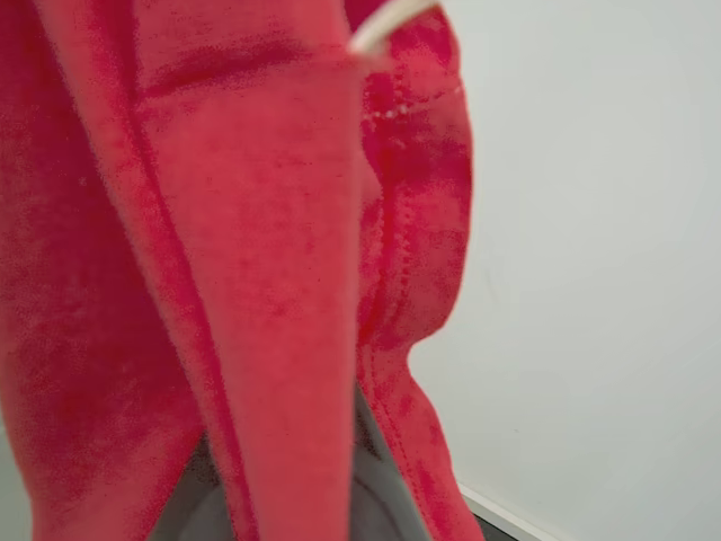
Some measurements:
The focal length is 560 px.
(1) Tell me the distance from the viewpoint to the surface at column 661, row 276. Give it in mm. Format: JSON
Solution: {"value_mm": 553}
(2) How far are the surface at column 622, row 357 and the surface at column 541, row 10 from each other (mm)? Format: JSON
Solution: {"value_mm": 354}
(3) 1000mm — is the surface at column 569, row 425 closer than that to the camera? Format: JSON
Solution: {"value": true}
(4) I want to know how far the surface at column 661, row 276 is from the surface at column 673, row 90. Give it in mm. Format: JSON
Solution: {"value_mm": 166}
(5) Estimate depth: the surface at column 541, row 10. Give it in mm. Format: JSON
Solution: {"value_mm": 569}
